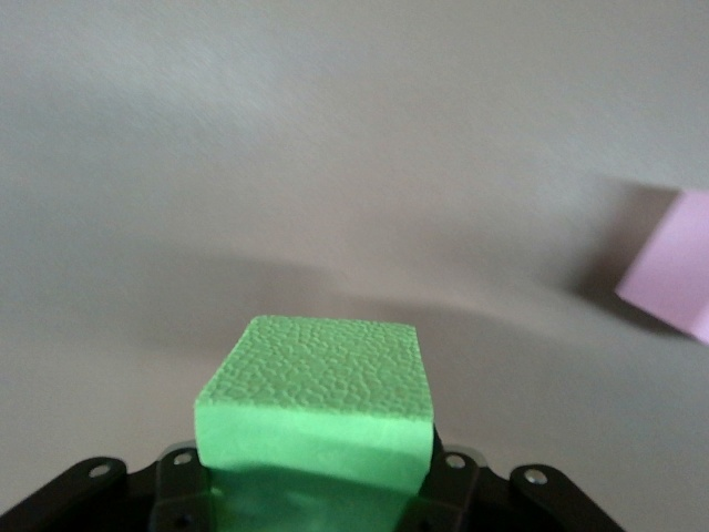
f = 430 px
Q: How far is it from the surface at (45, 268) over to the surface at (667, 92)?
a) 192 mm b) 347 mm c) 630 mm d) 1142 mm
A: b
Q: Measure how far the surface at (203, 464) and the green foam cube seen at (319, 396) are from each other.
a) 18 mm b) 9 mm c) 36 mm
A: c
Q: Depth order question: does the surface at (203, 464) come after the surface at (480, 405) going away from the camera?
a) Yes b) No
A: b
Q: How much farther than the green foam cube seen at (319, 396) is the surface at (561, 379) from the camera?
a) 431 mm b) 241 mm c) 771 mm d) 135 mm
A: d
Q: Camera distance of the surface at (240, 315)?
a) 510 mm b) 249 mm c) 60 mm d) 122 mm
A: b
